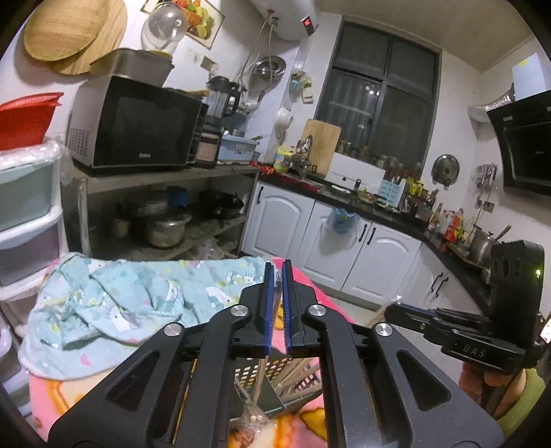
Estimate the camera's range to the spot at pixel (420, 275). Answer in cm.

108.5 cm

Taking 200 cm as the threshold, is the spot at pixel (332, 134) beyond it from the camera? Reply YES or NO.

NO

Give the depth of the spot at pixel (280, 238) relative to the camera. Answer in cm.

153.2 cm

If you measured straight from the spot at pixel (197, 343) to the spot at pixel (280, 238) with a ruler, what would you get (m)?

1.474 m

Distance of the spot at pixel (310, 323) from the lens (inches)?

2.9 in

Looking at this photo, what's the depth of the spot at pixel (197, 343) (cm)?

6.3 cm

